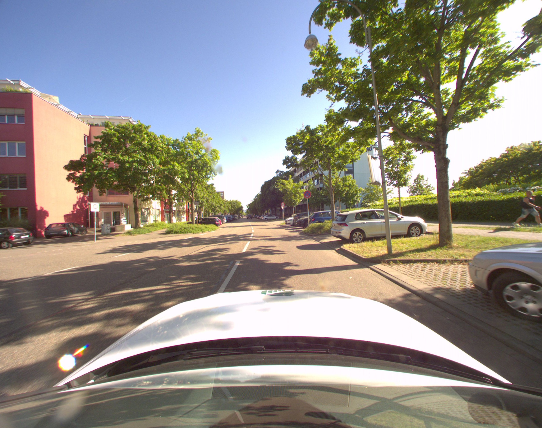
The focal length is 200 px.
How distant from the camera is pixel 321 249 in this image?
8510mm

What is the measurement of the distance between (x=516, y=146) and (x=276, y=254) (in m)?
32.1

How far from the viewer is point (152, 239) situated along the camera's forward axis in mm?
16139

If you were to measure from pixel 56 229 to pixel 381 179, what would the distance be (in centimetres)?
2746

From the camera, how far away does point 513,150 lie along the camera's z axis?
22418mm

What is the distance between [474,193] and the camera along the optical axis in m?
17.3

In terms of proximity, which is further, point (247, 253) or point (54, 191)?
point (54, 191)

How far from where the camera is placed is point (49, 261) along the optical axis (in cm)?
834

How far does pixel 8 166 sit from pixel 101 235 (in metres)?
12.7

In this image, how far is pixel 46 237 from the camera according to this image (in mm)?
20873

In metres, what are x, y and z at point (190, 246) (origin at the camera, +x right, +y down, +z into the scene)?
(-4.41, 1.74, 10.58)

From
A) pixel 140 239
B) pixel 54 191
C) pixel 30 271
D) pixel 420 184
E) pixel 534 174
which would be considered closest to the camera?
pixel 30 271

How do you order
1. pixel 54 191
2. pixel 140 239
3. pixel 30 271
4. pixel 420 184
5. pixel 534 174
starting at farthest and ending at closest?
pixel 420 184
pixel 54 191
pixel 534 174
pixel 140 239
pixel 30 271

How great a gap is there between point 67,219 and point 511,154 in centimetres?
5110

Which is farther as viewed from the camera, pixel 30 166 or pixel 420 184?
pixel 420 184

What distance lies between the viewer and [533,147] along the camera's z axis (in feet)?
65.9

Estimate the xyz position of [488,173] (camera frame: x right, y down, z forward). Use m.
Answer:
(25.36, -4.58, 24.06)

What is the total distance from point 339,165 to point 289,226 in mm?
11690

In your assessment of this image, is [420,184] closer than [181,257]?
No

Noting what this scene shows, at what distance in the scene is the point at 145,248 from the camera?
35.4ft

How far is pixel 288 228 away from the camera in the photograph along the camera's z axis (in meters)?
21.1

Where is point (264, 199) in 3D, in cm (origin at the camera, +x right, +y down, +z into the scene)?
(-310, -398, 6182)

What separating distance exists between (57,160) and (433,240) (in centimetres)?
3591
